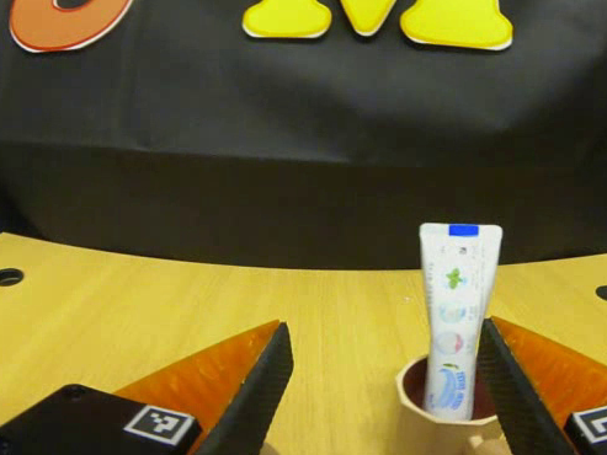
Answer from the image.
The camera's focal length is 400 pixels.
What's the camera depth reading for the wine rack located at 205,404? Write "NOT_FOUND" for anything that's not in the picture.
NOT_FOUND
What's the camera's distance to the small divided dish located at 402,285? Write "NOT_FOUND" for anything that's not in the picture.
NOT_FOUND
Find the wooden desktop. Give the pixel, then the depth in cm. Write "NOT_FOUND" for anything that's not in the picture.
101,330, 33.5 cm
